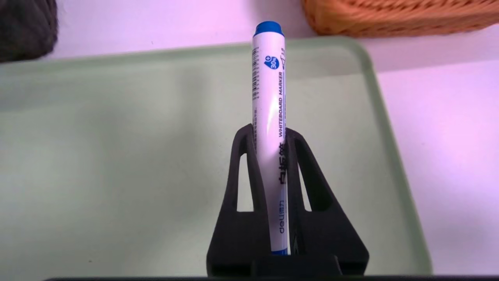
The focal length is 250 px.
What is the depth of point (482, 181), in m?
0.265
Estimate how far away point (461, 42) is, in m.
0.308
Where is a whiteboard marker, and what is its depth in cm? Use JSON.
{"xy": [269, 128], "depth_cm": 11.6}
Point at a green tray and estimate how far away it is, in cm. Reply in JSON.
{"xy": [117, 156], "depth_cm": 22.5}
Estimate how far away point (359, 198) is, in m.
0.243
